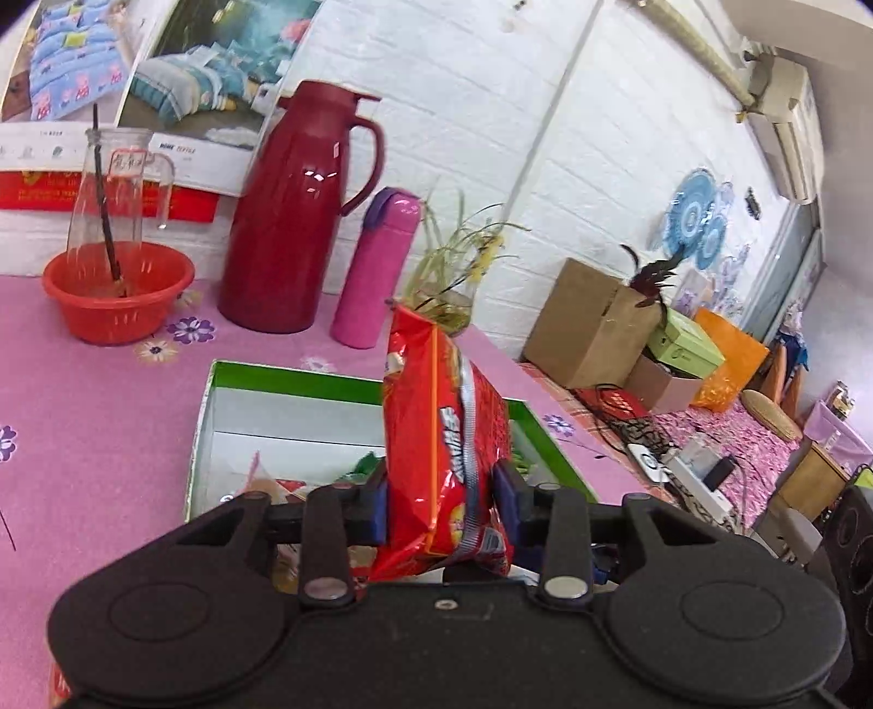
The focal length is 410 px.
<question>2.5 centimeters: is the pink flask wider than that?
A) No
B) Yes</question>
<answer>B)</answer>
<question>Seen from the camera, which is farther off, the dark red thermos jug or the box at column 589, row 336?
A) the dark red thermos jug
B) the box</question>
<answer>B)</answer>
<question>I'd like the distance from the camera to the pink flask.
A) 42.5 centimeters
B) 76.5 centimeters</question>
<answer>A)</answer>
